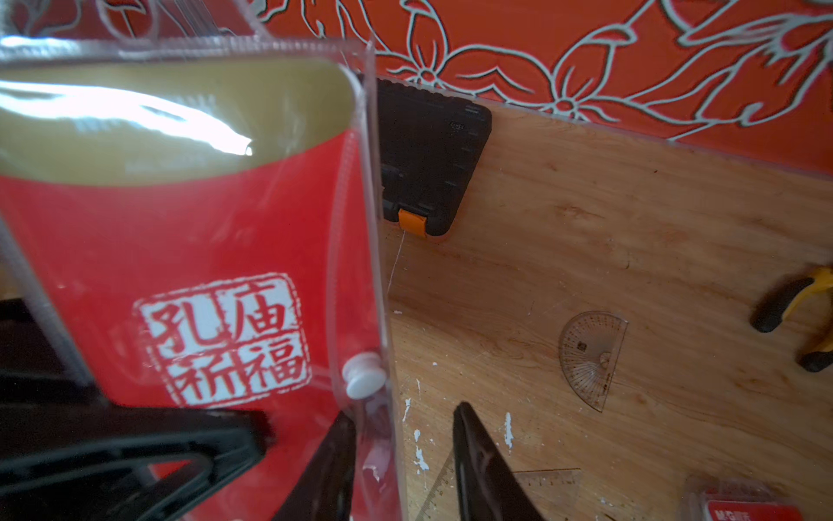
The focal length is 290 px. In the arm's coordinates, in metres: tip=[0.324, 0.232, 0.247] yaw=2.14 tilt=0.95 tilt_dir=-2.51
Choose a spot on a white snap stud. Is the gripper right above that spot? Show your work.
White snap stud: at (365, 374)
Where the gripper would land: (426, 420)
Offset right in the image: about -0.012 m
Offset up in the image: about 0.011 m
Image right, in the arm's axes = (cos(yaw), sin(yaw)) = (cos(2.14), sin(2.14)) = (-0.539, 0.842)
Image up, in the arm's axes = (-sin(yaw), cos(yaw)) = (-0.842, -0.539)
Move = offset right * image right + offset up * image up = -0.012 * (-0.539, 0.842) + 0.011 * (-0.842, -0.539) = (-0.003, -0.016) m
Target = tip + move = (0.324, 0.232) + (-0.003, -0.016) = (0.321, 0.216) m
Distance to move = sqrt((-0.003)^2 + (-0.016)^2) = 0.016 m
Lined up (within 0.02 m)? 0.016 < 0.02, so yes
